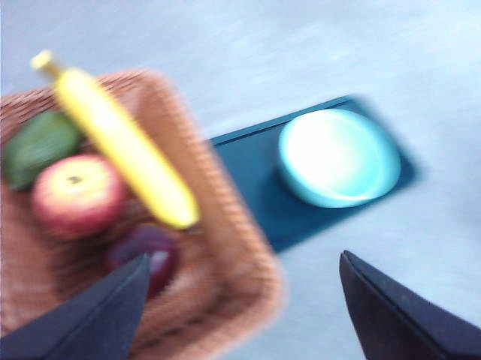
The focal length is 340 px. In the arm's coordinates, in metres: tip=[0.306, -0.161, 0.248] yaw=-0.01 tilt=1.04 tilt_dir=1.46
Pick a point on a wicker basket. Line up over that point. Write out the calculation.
Wicker basket: pixel (240, 247)
Going straight down, the gripper lands: below the image
Error right in the image ≈ 0.020 m
Error up in the image ≈ 0.088 m
Image right, in the arm's axes = (cos(yaw), sin(yaw)) = (cos(-0.01), sin(-0.01)) = (1.000, -0.010)
Image up, in the arm's axes = (-sin(yaw), cos(yaw)) = (0.010, 1.000)
Move = error right × image right + error up × image up = 0.020 × (1.000, -0.010) + 0.088 × (0.010, 1.000) = (0.021, 0.088) m
Target = tip + move = (0.306, -0.161) + (0.021, 0.088) = (0.327, -0.073) m
Distance to move = √(0.021² + 0.088²) = 0.090 m
Already lined up (within 0.02 m)? 0.090 ≥ 0.02, so no
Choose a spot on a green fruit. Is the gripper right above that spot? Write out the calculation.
Green fruit: pixel (38, 145)
Going straight down, the gripper lands: below the image
Error right in the image ≈ -0.167 m
Error up in the image ≈ 0.162 m
Image right, in the arm's axes = (cos(yaw), sin(yaw)) = (cos(-0.01), sin(-0.01)) = (1.000, -0.010)
Image up, in the arm's axes = (-sin(yaw), cos(yaw)) = (0.010, 1.000)
Move = error right × image right + error up × image up = -0.167 × (1.000, -0.010) + 0.162 × (0.010, 1.000) = (-0.165, 0.164) m
Target = tip + move = (0.306, -0.161) + (-0.165, 0.164) = (0.141, 0.003) m
Distance to move = √((-0.165)² + 0.164²) = 0.233 m
Lined up (within 0.02 m)? 0.233 ≥ 0.02, so no
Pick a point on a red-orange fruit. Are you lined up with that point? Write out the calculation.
Red-orange fruit: pixel (74, 196)
Going straight down, the gripper lands: below the image
Error right in the image ≈ -0.118 m
Error up in the image ≈ 0.107 m
Image right, in the arm's axes = (cos(yaw), sin(yaw)) = (cos(-0.01), sin(-0.01)) = (1.000, -0.010)
Image up, in the arm's axes = (-sin(yaw), cos(yaw)) = (0.010, 1.000)
Move = error right × image right + error up × image up = -0.118 × (1.000, -0.010) + 0.107 × (0.010, 1.000) = (-0.117, 0.108) m
Target = tip + move = (0.306, -0.161) + (-0.117, 0.108) = (0.189, -0.053) m
Distance to move = √((-0.117)² + 0.108²) = 0.159 m
Lined up (within 0.02 m)? 0.159 ≥ 0.02, so no
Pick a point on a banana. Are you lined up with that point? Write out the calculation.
Banana: pixel (123, 145)
Going straight down, the gripper lands: below the image
Error right in the image ≈ -0.098 m
Error up in the image ≈ 0.180 m
Image right, in the arm's axes = (cos(yaw), sin(yaw)) = (cos(-0.01), sin(-0.01)) = (1.000, -0.010)
Image up, in the arm's axes = (-sin(yaw), cos(yaw)) = (0.010, 1.000)
Move = error right × image right + error up × image up = -0.098 × (1.000, -0.010) + 0.180 × (0.010, 1.000) = (-0.096, 0.181) m
Target = tip + move = (0.306, -0.161) + (-0.096, 0.181) = (0.210, 0.020) m
Distance to move = √((-0.096)² + 0.181²) = 0.205 m
Lined up (within 0.02 m)? 0.205 ≥ 0.02, so no
